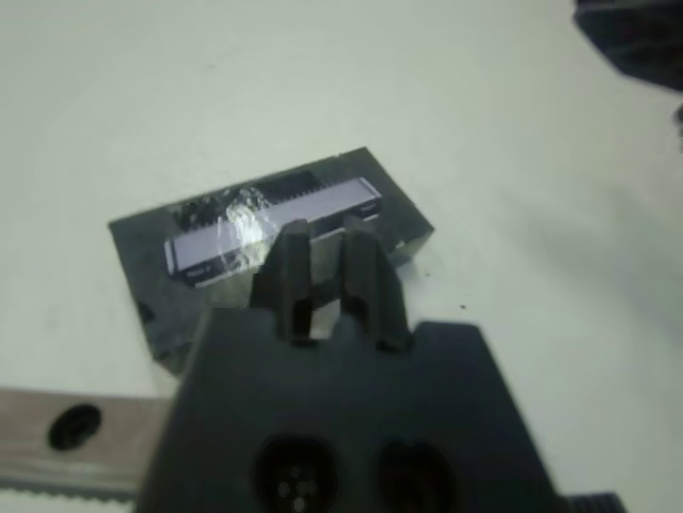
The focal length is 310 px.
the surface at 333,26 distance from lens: 22.4 cm
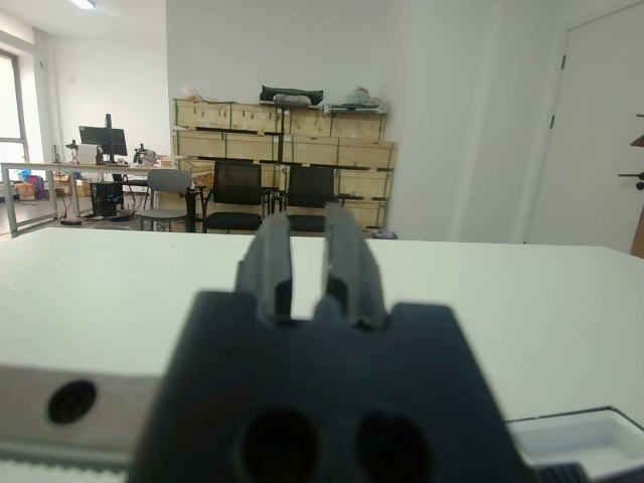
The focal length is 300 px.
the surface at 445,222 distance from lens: 274.7 cm
